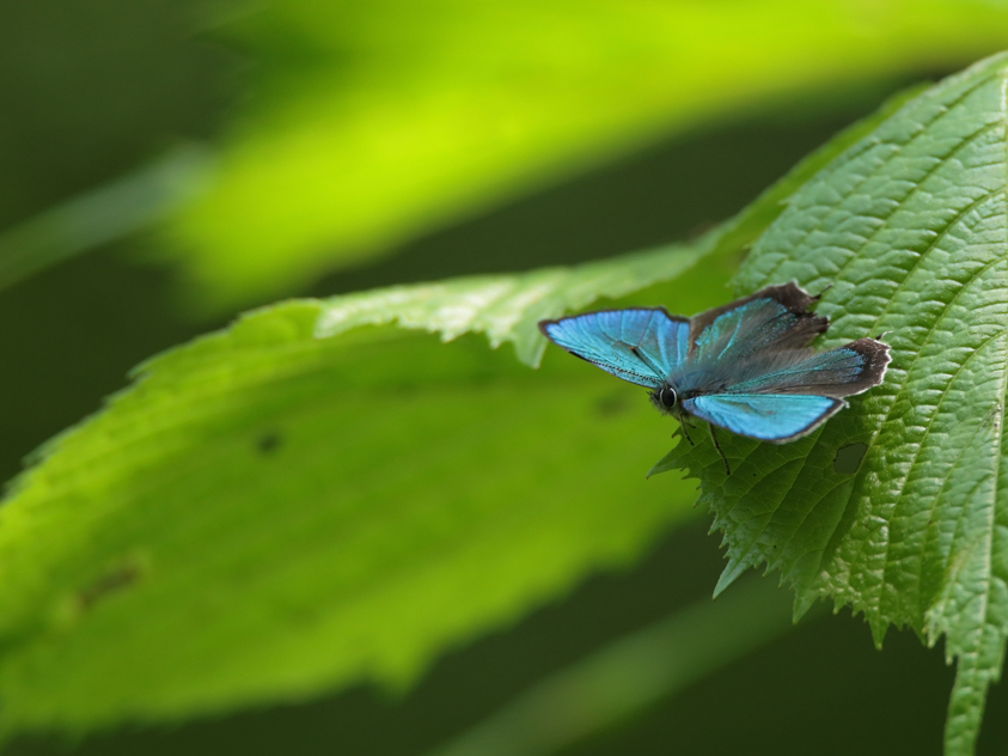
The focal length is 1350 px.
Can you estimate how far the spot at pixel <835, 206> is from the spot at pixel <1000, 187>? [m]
My estimate is 0.016 m.

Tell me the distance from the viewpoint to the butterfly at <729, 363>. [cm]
I'd estimate 14.1 cm.

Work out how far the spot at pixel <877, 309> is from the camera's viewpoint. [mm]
It's roughly 127 mm from the lens.

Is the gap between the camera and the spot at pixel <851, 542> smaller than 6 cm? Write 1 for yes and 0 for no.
0

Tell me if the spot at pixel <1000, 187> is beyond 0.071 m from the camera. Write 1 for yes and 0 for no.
1

